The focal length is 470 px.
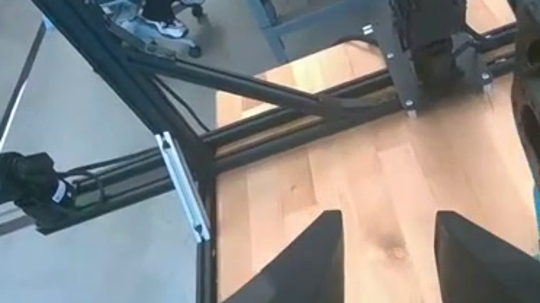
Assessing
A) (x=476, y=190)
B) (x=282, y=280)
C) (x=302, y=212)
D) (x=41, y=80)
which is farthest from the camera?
(x=41, y=80)

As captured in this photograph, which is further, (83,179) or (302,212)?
(83,179)

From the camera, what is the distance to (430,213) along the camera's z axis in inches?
20.95

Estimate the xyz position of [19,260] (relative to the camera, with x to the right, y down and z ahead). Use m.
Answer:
(-1.046, 0.464, 2.172)

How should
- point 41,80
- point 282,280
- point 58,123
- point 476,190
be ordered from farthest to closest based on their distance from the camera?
1. point 41,80
2. point 58,123
3. point 476,190
4. point 282,280

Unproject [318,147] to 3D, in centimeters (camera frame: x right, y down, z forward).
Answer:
(7.2, -0.6, 67.4)

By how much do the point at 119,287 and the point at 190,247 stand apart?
129.7cm

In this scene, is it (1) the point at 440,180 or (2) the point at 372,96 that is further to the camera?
(2) the point at 372,96

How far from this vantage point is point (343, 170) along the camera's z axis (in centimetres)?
62.9

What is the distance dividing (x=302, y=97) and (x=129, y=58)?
0.21 m

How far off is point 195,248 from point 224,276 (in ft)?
0.23

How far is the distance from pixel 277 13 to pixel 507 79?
181.7 centimetres

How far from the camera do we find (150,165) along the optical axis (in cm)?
77.0

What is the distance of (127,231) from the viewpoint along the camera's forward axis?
2004 millimetres

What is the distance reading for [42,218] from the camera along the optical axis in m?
0.75

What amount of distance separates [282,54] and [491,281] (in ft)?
7.38

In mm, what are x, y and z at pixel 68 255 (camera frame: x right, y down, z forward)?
(-806, 429, 2060)

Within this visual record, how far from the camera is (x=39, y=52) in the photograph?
3474 millimetres

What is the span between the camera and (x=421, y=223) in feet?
1.74

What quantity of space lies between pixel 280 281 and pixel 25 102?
3.37 meters

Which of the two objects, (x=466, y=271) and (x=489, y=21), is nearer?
(x=466, y=271)

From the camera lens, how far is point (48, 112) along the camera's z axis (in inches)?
114.21

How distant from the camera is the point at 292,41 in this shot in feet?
7.52
